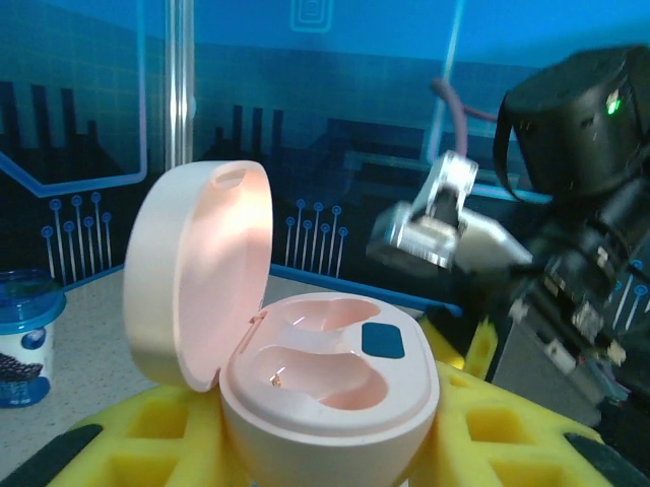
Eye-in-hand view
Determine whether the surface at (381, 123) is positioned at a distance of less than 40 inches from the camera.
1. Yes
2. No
1
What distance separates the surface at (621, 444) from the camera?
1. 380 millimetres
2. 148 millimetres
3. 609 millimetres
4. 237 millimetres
1
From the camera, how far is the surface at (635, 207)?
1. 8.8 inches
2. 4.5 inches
1
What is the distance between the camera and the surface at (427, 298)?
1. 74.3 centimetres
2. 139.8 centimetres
1
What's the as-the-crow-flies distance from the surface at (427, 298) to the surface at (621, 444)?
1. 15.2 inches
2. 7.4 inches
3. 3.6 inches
1
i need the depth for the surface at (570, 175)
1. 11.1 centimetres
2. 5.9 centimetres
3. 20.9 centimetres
3
